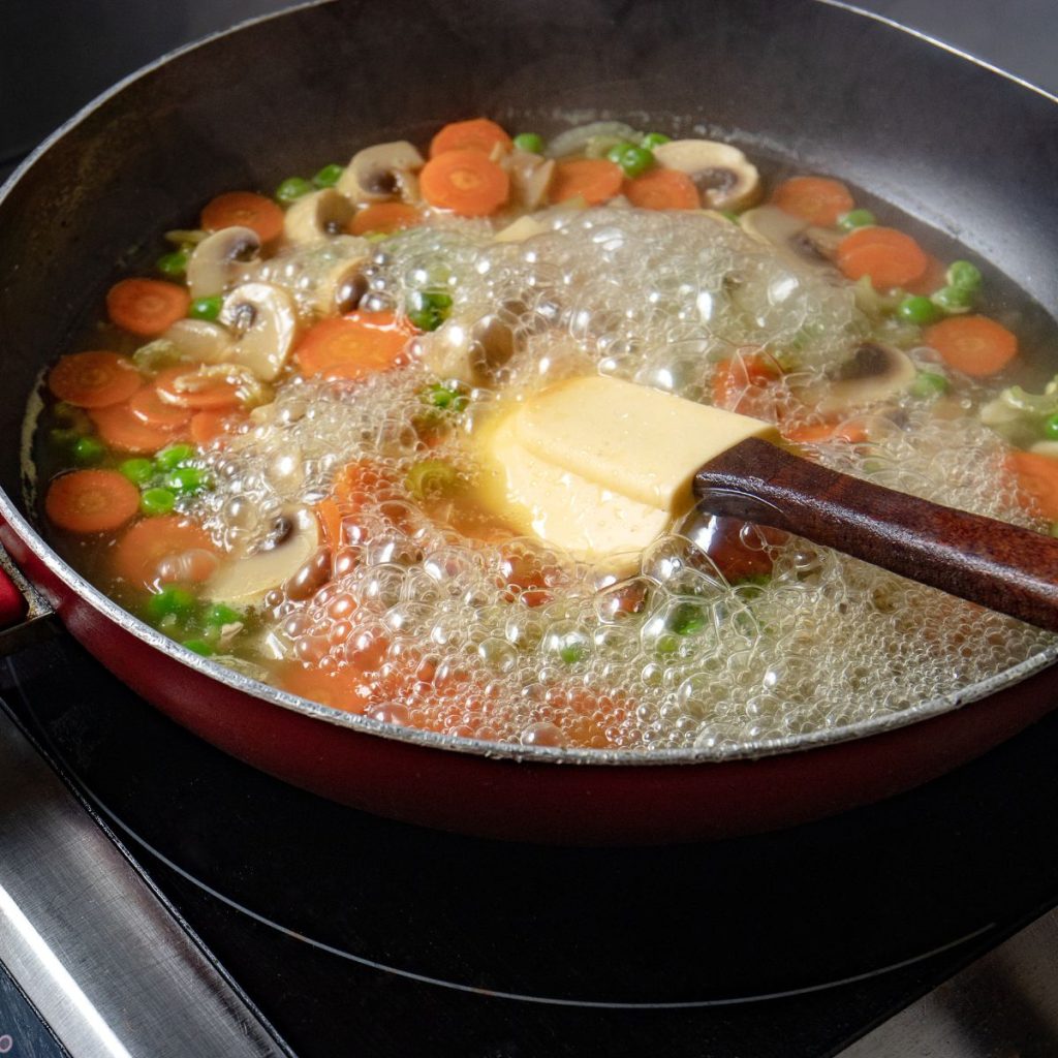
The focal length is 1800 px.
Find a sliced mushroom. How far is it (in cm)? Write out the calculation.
Position in the image: (268, 562)
Edge pixels: (217, 600), (317, 524)
Size in pixels = sqrt((317 - 217)**2 + (600 - 524)**2) = 126 px
Physical size ~ 3.2 cm
Depth = focal length * physical size / size in pixels = 1800 * 3.2 / 126 = 45.7 cm
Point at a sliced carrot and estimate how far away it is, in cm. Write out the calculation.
Position in the image: (353, 345)
Edge pixels: (294, 355), (412, 334)
Size in pixels = sqrt((412 - 294)**2 + (355 - 334)**2) = 120 px
Physical size ~ 3.5 cm
Depth = focal length * physical size / size in pixels = 1800 * 3.5 / 120 = 52.5 cm
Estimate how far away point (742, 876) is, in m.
0.42
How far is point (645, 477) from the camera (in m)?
0.44
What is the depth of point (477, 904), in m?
0.41
